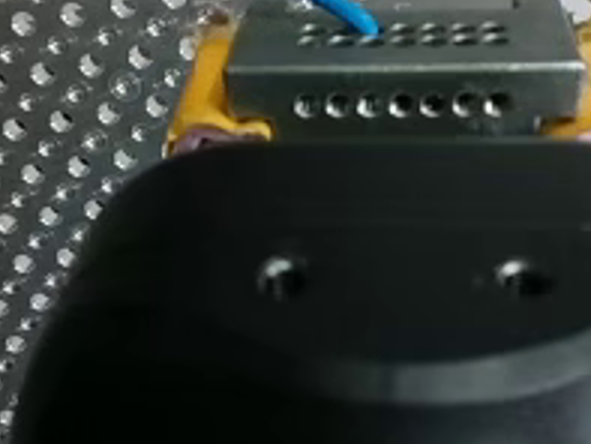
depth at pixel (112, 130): 37 cm
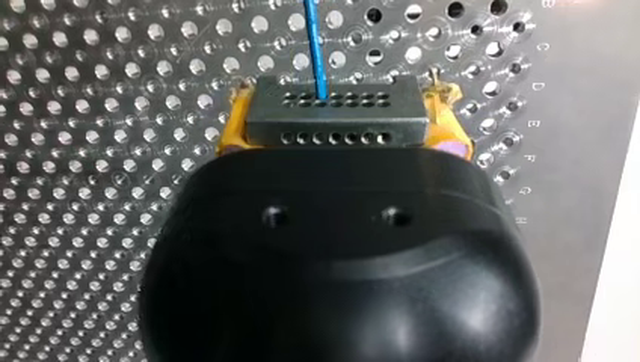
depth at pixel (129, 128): 28 cm
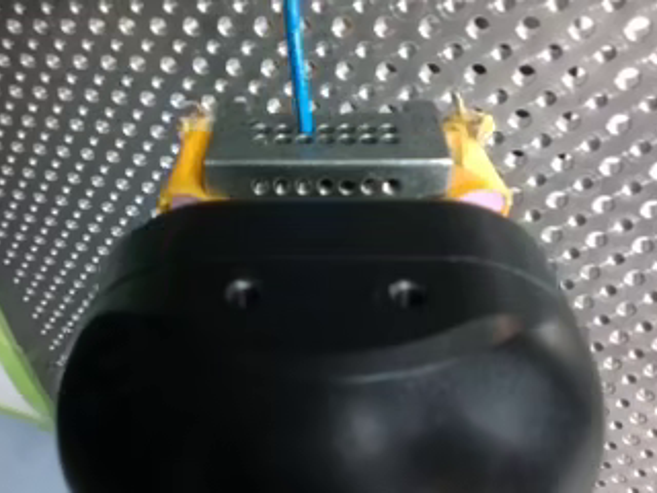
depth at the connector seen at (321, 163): 12 cm
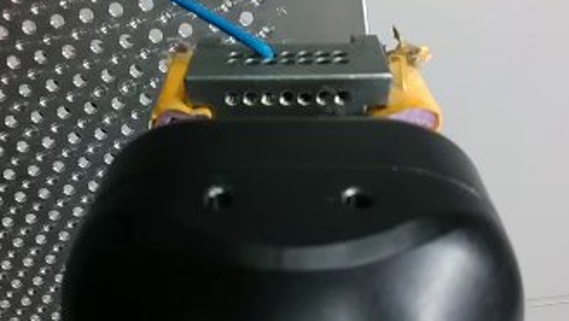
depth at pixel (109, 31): 34 cm
